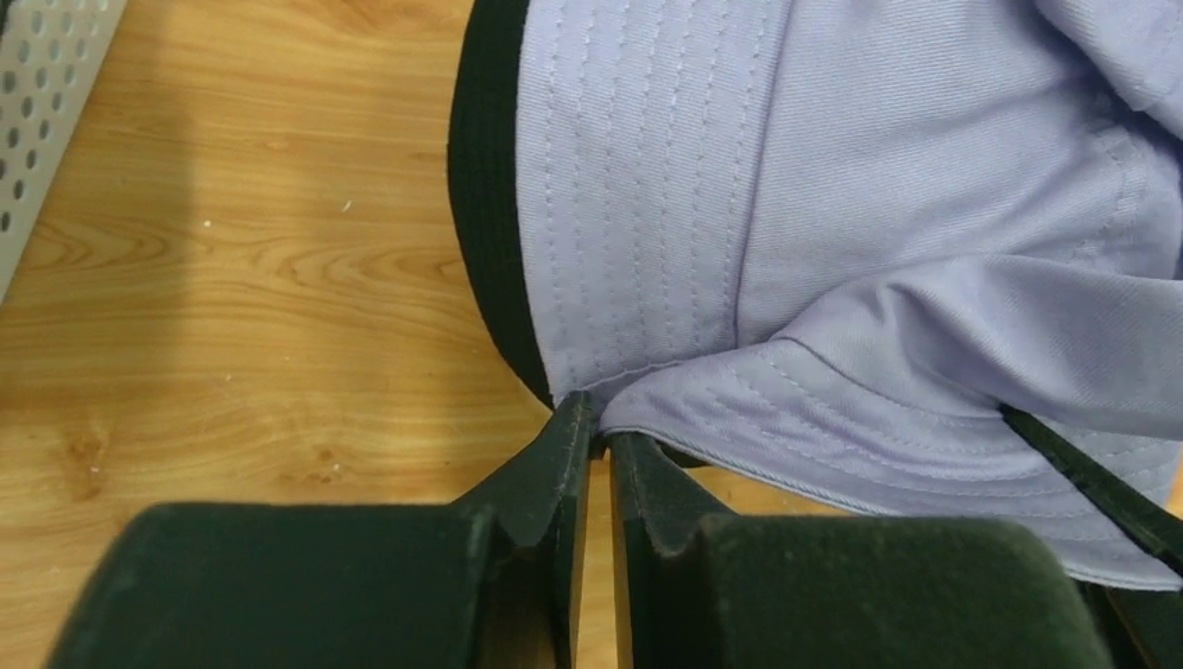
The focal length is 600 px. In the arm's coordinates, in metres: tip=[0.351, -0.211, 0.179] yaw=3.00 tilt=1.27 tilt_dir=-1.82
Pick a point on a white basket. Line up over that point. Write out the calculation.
White basket: pixel (59, 31)
Spot straight below the gripper: (599, 415)
Offset right in the image ≈ -0.211 m
Offset up in the image ≈ 0.177 m
Image right, in the arm's axes = (cos(yaw), sin(yaw)) = (cos(3.00), sin(3.00)) = (-0.990, 0.141)
Image up, in the arm's axes = (-sin(yaw), cos(yaw)) = (-0.141, -0.990)
Move = offset right × image right + offset up × image up = -0.211 × (-0.990, 0.141) + 0.177 × (-0.141, -0.990) = (0.184, -0.205) m
Goal = tip + move = (0.351, -0.211) + (0.184, -0.205) = (0.535, -0.416) m
Length of the move = √(0.184² + (-0.205)²) = 0.275 m
Lined up before moving (within 0.02 m)? 0.275 ≥ 0.02, so no
